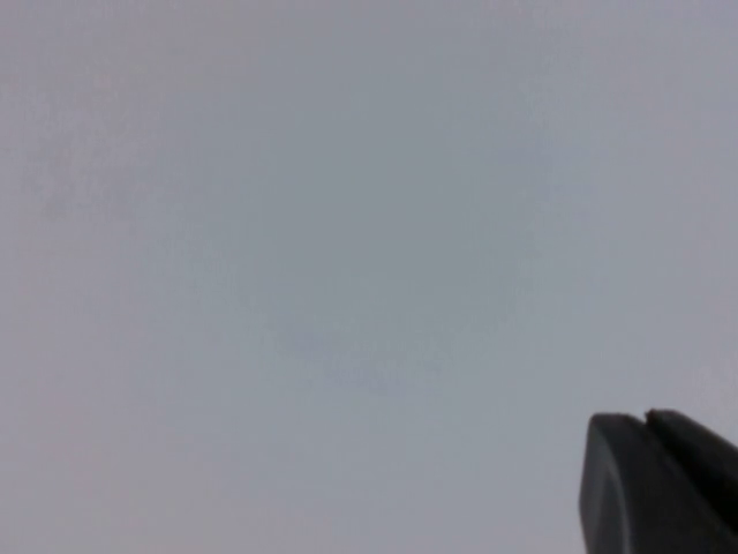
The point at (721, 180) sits 48.2 centimeters from the camera.
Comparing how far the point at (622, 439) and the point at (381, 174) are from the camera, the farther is the point at (381, 174).
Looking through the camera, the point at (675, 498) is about 8.3 centimeters away.
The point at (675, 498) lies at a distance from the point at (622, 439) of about 1.8 centimeters.
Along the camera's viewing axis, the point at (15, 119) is 49.6 centimeters out.
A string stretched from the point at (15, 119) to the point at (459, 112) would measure 31.0 centimeters.
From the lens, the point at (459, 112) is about 48.4 centimeters away.
